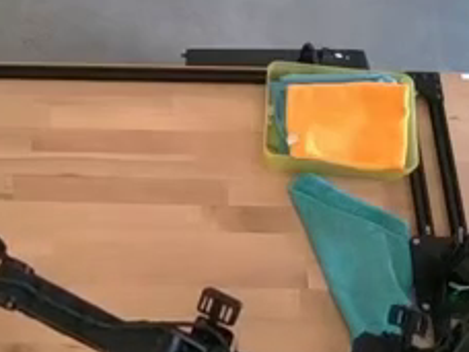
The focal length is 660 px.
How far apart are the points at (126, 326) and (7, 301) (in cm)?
13.5
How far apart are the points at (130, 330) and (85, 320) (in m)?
0.053
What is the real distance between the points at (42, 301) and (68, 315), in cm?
3.4
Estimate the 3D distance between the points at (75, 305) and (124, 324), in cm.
6.0
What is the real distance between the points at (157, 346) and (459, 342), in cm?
33.7
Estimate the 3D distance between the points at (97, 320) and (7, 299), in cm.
10.3
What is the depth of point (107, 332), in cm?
72.7
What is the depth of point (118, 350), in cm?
72.3
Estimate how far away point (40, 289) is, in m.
0.710
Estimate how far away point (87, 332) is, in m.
0.718
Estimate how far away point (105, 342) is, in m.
0.723
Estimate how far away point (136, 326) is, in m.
0.737
